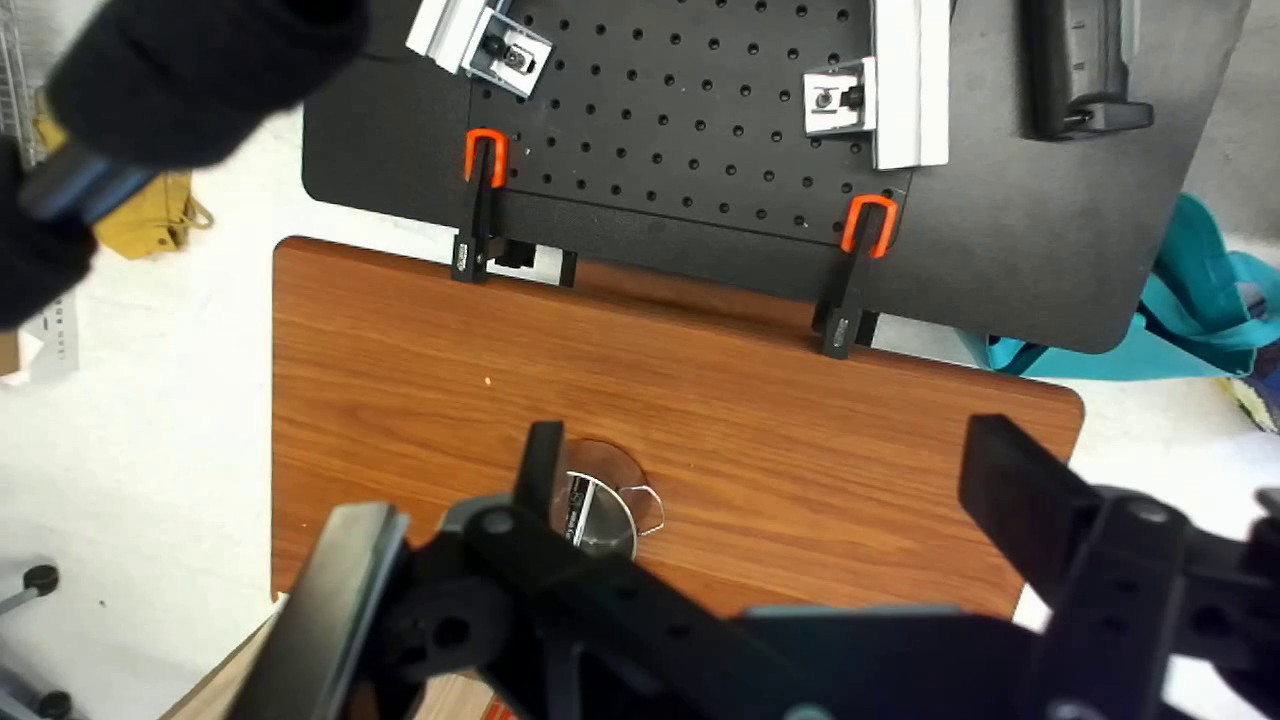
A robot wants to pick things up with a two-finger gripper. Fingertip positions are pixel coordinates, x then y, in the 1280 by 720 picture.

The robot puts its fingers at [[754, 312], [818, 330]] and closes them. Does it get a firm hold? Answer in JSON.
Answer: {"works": false, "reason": "finger_hits_object"}

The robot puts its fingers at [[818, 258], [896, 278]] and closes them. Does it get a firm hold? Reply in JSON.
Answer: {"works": true}

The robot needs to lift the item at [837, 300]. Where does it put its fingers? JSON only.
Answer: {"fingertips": [[824, 269], [881, 284]]}

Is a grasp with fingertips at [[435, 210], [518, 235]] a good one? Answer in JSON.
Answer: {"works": true}

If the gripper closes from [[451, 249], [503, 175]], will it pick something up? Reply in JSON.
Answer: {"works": false, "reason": "slips"}

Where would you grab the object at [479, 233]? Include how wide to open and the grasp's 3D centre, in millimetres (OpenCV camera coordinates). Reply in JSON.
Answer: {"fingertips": [[453, 202], [505, 214]], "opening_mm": 39, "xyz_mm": [-115, -110, 519]}

